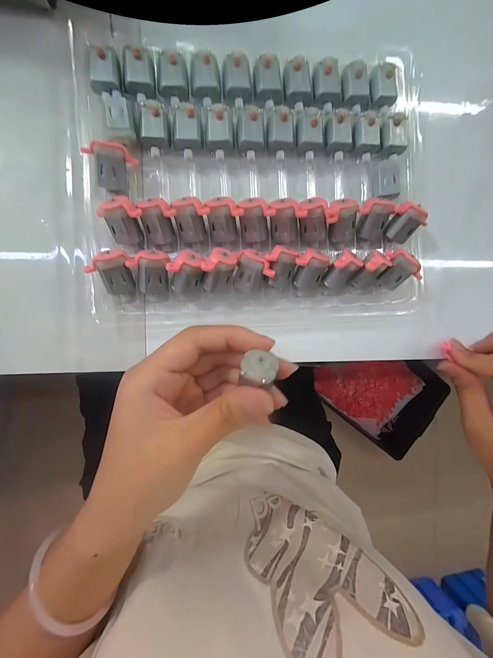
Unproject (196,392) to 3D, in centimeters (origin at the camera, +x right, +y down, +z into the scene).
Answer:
(-3.0, 3.8, 16.3)

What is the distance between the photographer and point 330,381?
106.0 centimetres

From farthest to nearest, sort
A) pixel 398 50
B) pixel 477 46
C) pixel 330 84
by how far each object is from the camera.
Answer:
pixel 398 50, pixel 477 46, pixel 330 84

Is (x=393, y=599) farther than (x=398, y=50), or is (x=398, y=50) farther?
(x=398, y=50)

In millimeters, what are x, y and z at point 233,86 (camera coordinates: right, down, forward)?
(-9, -171, 190)

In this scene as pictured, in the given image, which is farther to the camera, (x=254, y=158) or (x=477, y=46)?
(x=477, y=46)

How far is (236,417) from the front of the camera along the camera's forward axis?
137 millimetres

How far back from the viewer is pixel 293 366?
0.15m

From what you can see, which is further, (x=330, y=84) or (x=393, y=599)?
(x=330, y=84)

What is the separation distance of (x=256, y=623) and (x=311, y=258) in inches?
9.10

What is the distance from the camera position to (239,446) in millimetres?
341

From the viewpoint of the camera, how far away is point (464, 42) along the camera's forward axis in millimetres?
376

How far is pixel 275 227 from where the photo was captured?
7.68 inches

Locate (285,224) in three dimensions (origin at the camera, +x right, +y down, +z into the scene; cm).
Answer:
(2.8, -7.4, 19.1)

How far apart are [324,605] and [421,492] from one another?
1.02 meters

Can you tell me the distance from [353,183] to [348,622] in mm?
298

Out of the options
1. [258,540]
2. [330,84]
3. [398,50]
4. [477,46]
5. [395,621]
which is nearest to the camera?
[395,621]

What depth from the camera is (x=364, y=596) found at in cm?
16.9

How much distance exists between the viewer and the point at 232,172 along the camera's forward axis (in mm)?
205

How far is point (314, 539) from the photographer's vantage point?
0.21 m

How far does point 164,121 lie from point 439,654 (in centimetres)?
36.1

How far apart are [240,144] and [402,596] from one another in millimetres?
323

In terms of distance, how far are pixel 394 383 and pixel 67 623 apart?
1175 millimetres
